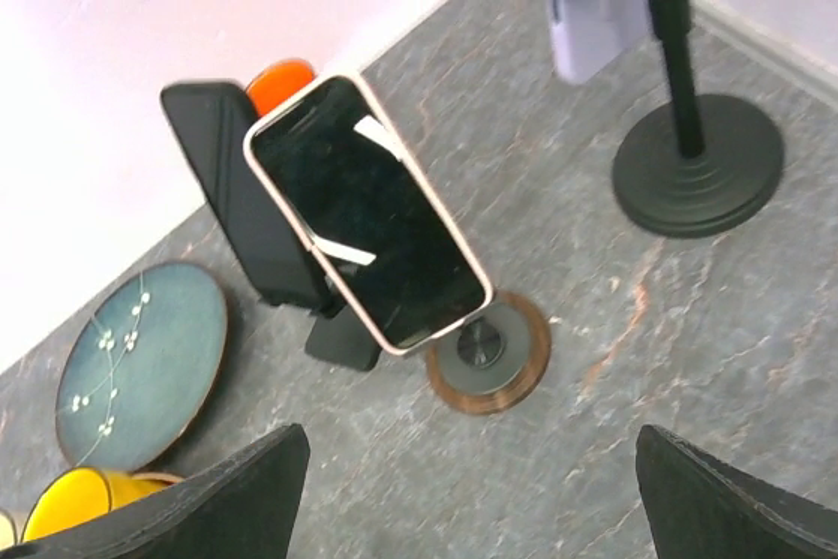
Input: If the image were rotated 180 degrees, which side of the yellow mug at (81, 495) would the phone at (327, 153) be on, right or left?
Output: Left
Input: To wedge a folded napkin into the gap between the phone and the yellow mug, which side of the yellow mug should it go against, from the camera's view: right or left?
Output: Right
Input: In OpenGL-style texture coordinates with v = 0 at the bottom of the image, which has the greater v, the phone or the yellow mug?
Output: The phone
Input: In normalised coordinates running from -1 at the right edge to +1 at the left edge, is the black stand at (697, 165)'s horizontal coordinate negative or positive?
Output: Negative
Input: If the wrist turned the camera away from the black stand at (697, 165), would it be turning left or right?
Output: Left
